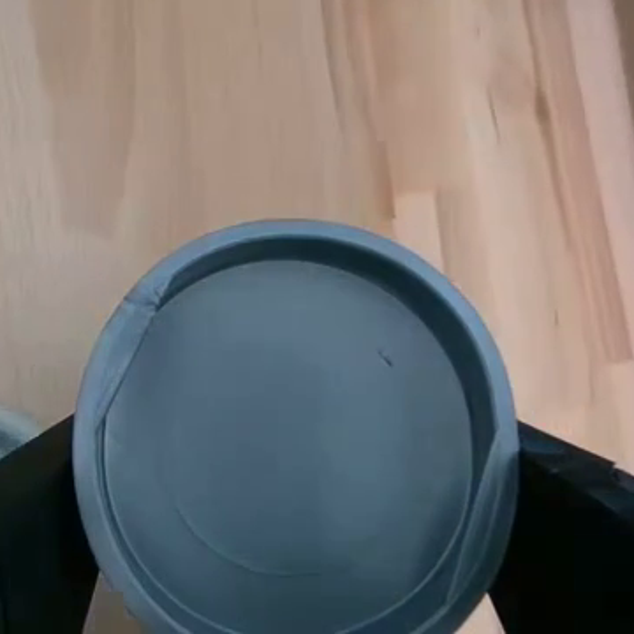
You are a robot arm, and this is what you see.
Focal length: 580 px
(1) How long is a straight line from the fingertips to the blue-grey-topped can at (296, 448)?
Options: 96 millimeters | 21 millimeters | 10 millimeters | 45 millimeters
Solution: 10 millimeters
